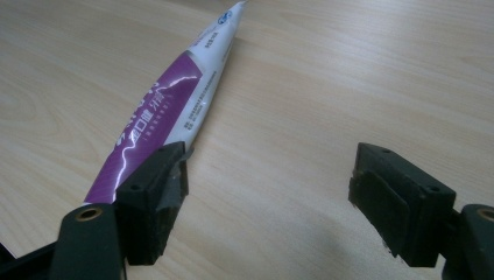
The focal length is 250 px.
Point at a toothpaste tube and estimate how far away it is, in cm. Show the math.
Position in the image: (167, 119)
Edge pixels: (148, 92), (200, 123)
Size in pixels = sqrt((200 - 148)^2 + (123 - 92)^2) = 61 px
Real size ≈ 3.5 cm
Depth = focal length * real size / size in pixels = 250 * 3.5 / 61 = 14.3 cm
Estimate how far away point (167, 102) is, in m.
0.15
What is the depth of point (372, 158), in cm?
8.5
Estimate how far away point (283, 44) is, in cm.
21.0
